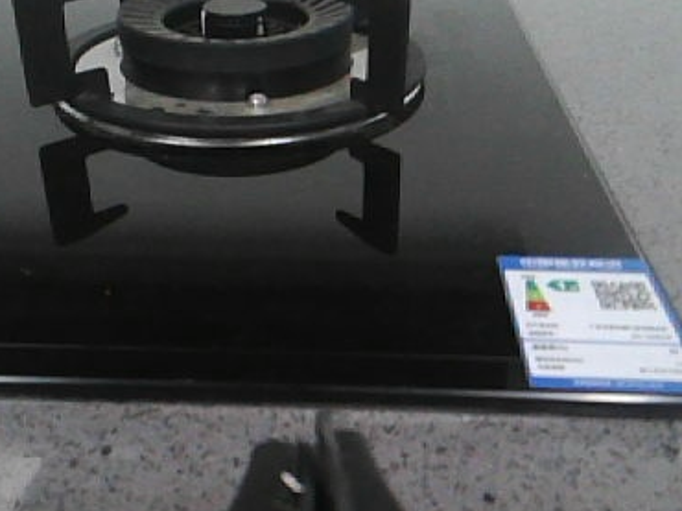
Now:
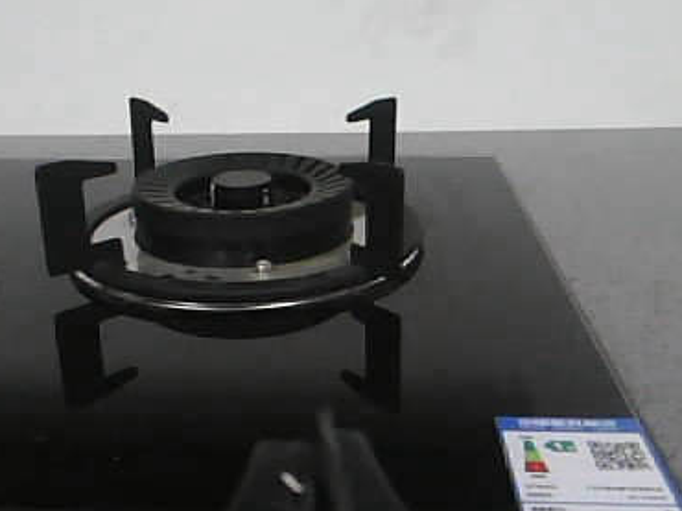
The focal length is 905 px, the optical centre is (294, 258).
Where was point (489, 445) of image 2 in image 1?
[490, 284]
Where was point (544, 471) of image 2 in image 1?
[546, 310]
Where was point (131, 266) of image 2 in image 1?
[118, 98]
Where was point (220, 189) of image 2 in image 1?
[211, 16]
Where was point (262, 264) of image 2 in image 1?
[256, 98]
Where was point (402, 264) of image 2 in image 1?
[404, 100]
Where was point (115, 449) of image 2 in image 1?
[105, 283]
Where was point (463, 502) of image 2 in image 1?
[463, 340]
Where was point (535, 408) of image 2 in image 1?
[539, 248]
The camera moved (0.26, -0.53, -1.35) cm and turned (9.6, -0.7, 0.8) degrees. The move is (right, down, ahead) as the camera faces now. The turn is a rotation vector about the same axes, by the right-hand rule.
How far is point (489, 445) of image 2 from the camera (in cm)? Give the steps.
Match in image 1: (490, 284)
Lens distortion: small
Without the rotation = (490, 284) rotated by (-9.6, 0.7, -0.8) degrees = (507, 435)
Disparity in x = 507 − 489 = 18 px
Pixels from centre = 507 − 294 = 213 px
Depth = (focal length × move right − pixels from centre × move ahead) ÷ disparity = (905 × 0.26 − 213 × (-1.35)) ÷ 18 = (235.3 − (-287.55)) ÷ 18 = 522.85 ÷ 18 = 29.0 cm
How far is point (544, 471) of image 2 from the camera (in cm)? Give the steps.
Match in image 1: (546, 310)
Lens distortion: small
Without the rotation = (546, 310) rotated by (-9.6, 0.7, -0.8) degrees = (566, 462)
Disparity in x = 566 − 544 = 22 px
Pixels from centre = 566 − 294 = 272 px
Depth = (focal length × move right − pixels from centre × move ahead) ÷ disparity = (905 × 0.26 − 272 × (-1.35)) ÷ 22 = (235.3 − (-367.2)) ÷ 22 = 602.5 ÷ 22 = 27.4 cm
